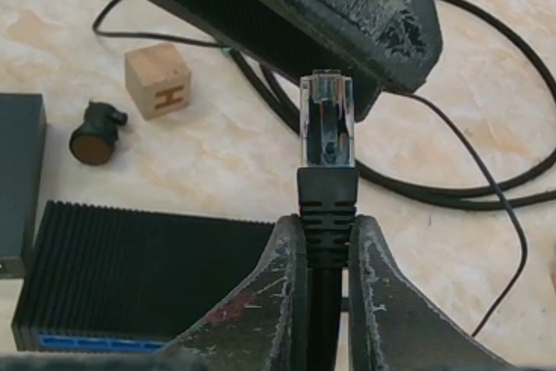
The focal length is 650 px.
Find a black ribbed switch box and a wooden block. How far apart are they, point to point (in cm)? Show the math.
Black ribbed switch box: pixel (128, 272), depth: about 30.4 cm
Wooden block: pixel (158, 77), depth: about 37.5 cm
Difference in the image plane: about 9.8 cm
Depth difference = 37.5 - 30.4 = 7.1 cm
Straight-line distance = sqrt(difference in the image plane^2 + depth difference^2) = sqrt(9.8^2 + 7.1^2) = 12.1 cm
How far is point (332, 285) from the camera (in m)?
0.125
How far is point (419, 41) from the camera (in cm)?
11.6
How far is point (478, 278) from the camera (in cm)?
38.1
